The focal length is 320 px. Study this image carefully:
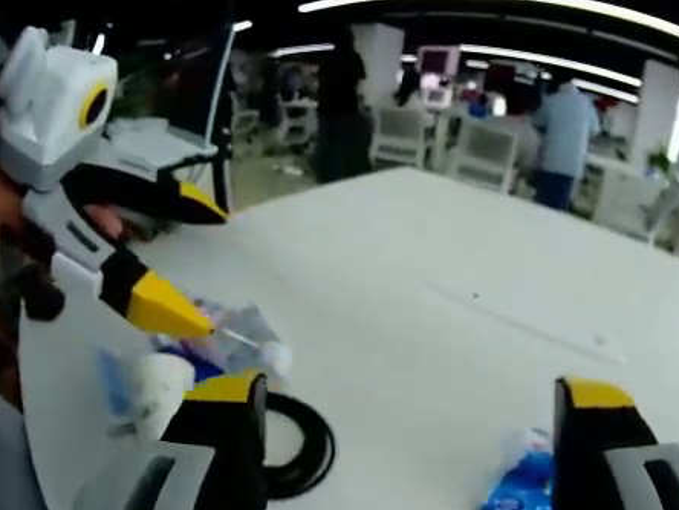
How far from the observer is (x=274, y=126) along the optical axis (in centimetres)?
417.4

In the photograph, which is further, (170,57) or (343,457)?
(170,57)

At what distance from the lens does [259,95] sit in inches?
178.89

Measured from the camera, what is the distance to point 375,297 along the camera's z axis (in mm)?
439

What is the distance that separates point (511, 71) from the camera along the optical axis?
8.260ft

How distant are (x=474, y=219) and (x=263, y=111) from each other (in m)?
4.28

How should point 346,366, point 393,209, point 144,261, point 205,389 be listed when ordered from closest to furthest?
point 205,389 → point 346,366 → point 144,261 → point 393,209

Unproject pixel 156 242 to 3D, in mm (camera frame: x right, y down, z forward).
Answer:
(-356, -18, 554)

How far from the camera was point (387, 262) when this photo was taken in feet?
1.71

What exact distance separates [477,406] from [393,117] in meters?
2.83

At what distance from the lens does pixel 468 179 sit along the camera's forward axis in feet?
7.64

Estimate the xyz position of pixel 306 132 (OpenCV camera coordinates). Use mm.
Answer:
(-448, -1495, 3812)

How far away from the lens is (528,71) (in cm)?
240.7

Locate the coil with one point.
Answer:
[295, 446]

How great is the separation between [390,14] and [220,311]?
5994 millimetres

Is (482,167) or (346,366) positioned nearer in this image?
(346,366)

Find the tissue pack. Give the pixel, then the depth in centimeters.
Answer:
(525, 495), 17.0 centimeters

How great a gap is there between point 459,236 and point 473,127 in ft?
6.49

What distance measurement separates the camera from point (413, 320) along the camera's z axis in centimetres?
39.5
